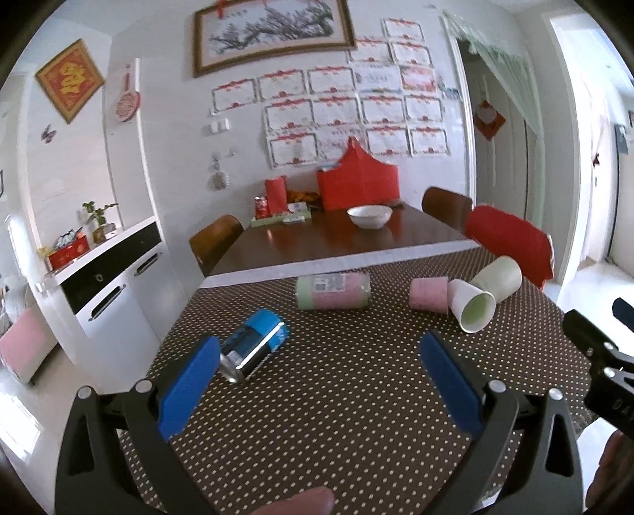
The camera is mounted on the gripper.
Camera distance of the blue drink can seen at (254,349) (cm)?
Around 32.5 cm.

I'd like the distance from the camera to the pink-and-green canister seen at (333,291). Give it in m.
Approximately 0.437 m.

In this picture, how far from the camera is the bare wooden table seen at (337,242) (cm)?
The bare wooden table seen at (337,242) sits about 81.3 cm away.

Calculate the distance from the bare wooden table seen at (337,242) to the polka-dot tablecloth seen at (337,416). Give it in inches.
I get 24.1 in.

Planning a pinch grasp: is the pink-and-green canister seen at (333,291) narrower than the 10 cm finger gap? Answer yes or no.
Yes

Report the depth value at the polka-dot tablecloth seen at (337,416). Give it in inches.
About 10.3 in.

